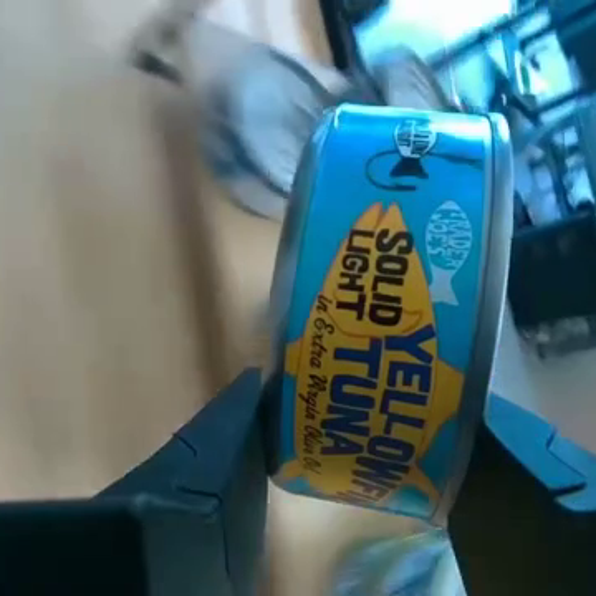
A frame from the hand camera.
Q1. width of the blue yellowfin tuna tin? [millimetres] Leave out the unit.
A1. 34

Q2. What would a ruler say the blue yellowfin tuna tin is, lengthwise? [millimetres] Leave out the unit.
A2. 67

